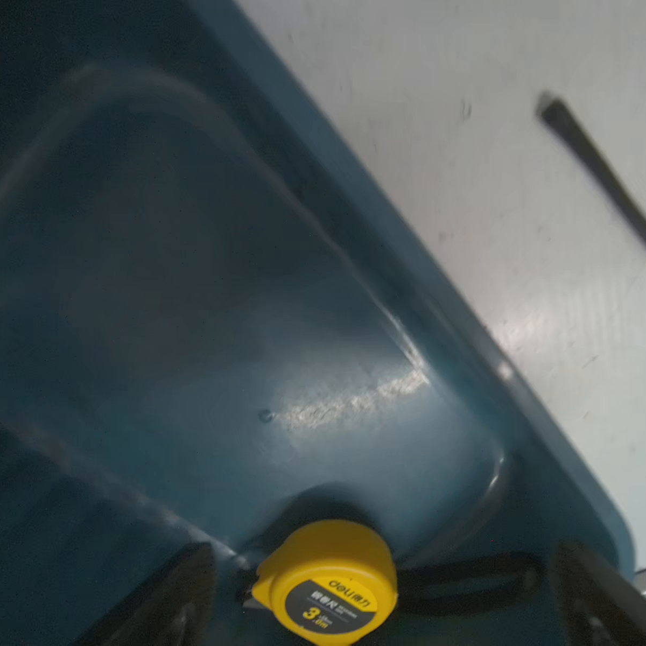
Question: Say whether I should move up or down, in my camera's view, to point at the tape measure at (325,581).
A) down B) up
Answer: A) down

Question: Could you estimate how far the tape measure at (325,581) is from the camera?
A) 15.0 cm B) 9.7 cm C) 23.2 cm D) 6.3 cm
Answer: A) 15.0 cm

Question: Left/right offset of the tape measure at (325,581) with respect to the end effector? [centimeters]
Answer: left by 1.4 cm

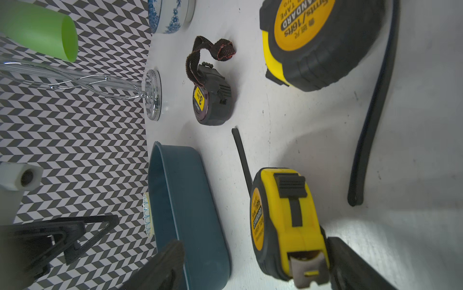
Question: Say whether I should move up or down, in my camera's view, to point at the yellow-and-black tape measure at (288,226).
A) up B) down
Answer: A) up

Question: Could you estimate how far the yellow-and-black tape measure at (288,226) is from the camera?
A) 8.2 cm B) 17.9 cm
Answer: A) 8.2 cm

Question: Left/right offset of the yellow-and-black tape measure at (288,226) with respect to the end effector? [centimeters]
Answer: right by 1.8 cm

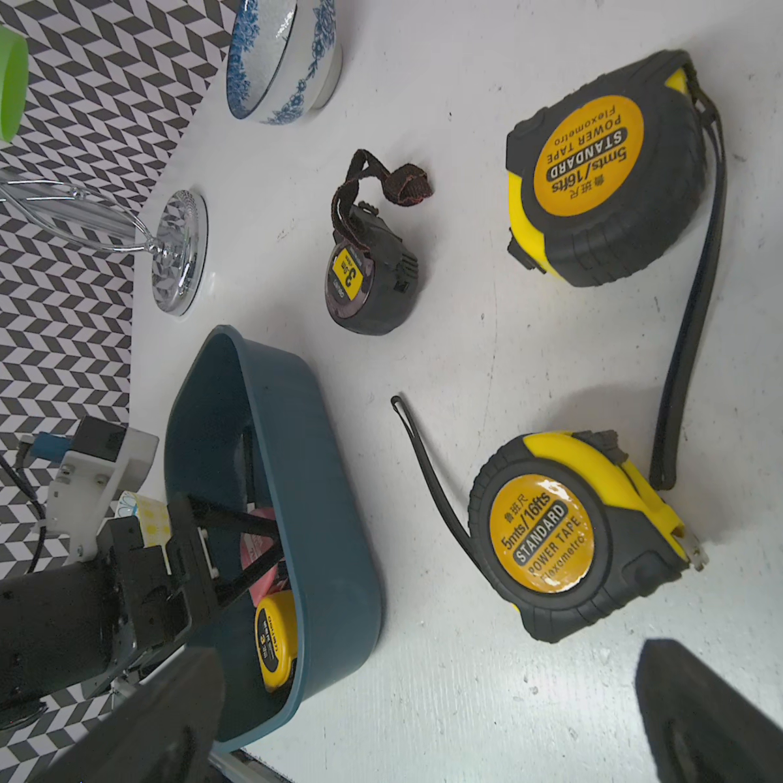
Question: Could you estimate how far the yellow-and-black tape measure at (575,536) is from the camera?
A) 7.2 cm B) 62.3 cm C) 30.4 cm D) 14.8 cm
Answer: D) 14.8 cm

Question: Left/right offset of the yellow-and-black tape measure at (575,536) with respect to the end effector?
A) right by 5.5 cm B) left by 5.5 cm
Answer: A) right by 5.5 cm

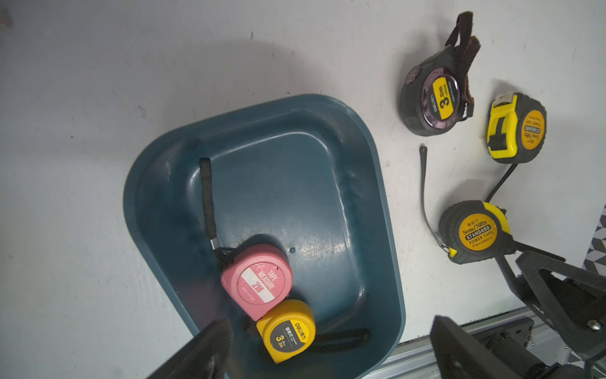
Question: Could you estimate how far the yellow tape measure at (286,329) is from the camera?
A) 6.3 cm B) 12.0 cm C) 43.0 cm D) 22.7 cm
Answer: D) 22.7 cm

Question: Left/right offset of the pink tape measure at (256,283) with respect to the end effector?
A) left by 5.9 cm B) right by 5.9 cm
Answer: A) left by 5.9 cm

